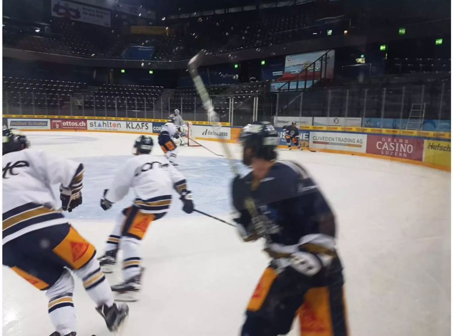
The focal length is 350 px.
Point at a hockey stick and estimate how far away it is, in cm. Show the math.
Pixel: (208, 105)
Edges: (192, 58), (235, 174)
Apparent size = √((235 - 192)² + (174 - 58)²) = 124 px
Real size ≈ 96.1 cm
Distance = focal length · real size / apparent size = 350 · 96.1 / 124 = 271.2 cm
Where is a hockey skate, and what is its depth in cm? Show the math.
Pixel: (128, 289)
Edges: (115, 300), (144, 269)
Apparent size = √((144 - 115)² + (300 - 269)²) = 42 px
Real size ≈ 33.3 cm
Distance = focal length · real size / apparent size = 350 · 33.3 / 42 = 277.5 cm
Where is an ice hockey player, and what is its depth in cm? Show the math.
Pixel: (142, 210)
Edges: (116, 299), (172, 124)
Apparent size = √((172 - 116)² + (299 - 124)²) = 184 px
Real size ≈ 146.9 cm
Distance = focal length · real size / apparent size = 350 · 146.9 / 184 = 279.4 cm
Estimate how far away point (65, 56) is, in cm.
263.9
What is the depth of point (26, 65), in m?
2.548
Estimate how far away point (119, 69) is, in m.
2.632
